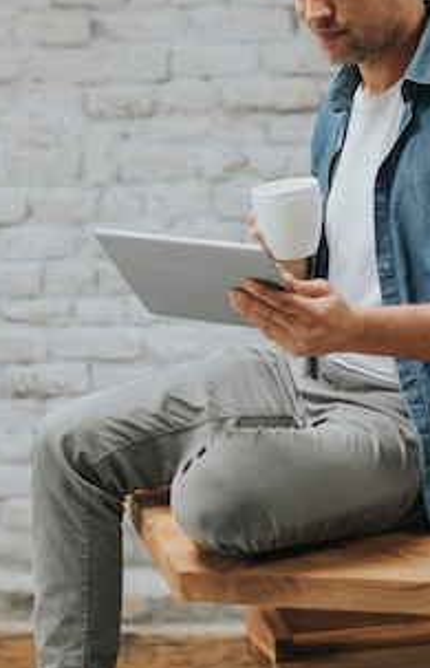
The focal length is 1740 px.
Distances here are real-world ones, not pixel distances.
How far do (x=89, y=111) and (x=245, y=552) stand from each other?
224cm

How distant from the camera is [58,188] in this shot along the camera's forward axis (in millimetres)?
4389

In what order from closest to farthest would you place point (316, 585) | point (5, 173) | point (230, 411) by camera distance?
point (316, 585)
point (230, 411)
point (5, 173)

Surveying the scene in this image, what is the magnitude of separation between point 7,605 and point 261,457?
7.31 feet

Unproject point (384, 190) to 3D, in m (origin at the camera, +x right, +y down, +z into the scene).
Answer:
(0.25, -0.21, 2.58)

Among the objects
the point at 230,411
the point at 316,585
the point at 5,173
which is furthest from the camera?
the point at 5,173

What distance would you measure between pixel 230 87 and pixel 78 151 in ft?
1.36

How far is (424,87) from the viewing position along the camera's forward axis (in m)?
2.58

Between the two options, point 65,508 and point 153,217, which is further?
point 153,217

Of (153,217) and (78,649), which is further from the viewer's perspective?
(153,217)

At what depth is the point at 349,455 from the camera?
7.99ft

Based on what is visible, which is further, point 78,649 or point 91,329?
point 91,329

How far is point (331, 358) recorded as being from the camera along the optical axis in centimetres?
273

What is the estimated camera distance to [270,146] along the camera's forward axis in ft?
14.4

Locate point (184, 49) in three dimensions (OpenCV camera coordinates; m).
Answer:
(-0.08, -0.71, 4.36)

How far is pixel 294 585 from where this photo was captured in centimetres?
227

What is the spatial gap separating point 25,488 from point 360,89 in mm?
1954

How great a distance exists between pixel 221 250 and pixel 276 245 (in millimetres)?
156

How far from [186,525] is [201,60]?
2.22 metres

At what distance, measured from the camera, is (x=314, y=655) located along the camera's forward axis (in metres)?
2.72

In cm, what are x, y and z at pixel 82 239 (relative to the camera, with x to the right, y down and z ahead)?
(-33, -24, 441)

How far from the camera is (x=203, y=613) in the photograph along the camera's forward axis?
4.46 meters

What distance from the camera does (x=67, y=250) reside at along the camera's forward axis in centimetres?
441
